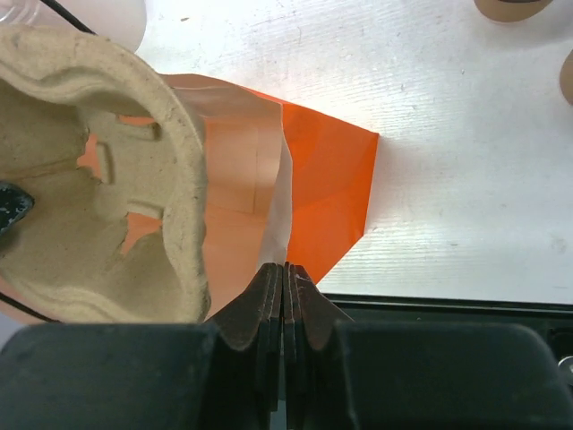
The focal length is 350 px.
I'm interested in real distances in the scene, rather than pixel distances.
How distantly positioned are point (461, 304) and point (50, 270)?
34.3cm

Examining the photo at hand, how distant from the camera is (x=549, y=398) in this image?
0.03 metres

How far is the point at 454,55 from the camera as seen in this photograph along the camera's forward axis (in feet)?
1.05

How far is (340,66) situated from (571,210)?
24.9 centimetres

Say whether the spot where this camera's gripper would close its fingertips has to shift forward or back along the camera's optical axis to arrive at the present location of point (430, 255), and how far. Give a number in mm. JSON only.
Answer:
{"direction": "forward", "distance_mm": 201}

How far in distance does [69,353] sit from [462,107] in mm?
362

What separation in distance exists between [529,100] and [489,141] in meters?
0.04

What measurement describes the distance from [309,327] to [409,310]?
12.61 inches

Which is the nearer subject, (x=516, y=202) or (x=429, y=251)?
(x=516, y=202)

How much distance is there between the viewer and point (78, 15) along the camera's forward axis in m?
0.38

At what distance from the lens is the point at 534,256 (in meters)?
0.31

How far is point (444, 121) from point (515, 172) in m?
0.08

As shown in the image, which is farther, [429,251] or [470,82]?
[429,251]

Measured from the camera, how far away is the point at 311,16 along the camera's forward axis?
370 mm

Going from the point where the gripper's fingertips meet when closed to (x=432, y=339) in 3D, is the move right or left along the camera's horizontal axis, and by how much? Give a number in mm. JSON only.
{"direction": "right", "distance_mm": 16}

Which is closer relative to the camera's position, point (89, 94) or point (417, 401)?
point (417, 401)

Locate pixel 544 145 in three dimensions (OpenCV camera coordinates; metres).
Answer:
(0.225, -0.059, 0.301)

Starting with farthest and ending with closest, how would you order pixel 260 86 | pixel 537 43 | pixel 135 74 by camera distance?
pixel 260 86
pixel 537 43
pixel 135 74

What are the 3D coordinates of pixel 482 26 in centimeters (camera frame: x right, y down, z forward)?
(17.5, -16.6, 30.9)

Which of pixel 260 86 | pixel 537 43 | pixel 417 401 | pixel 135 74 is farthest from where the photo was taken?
pixel 260 86

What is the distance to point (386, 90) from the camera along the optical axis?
348 millimetres

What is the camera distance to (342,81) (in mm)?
366

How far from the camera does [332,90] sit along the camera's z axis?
1.216ft

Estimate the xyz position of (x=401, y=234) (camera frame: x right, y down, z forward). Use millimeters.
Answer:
(119, 21, 359)

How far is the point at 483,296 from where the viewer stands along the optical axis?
335 millimetres

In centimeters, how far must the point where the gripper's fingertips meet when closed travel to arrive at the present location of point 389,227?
24.1

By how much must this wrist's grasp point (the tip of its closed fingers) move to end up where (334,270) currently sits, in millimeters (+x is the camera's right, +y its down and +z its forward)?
(58, 44, 245)
